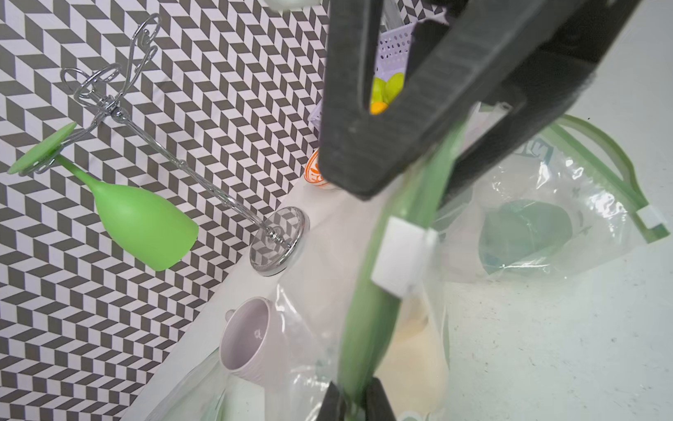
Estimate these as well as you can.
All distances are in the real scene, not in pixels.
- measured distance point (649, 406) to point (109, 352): 0.764 metres
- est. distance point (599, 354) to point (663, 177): 0.175 metres
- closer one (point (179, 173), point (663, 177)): point (663, 177)
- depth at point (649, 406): 0.187 metres
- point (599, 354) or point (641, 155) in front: point (599, 354)
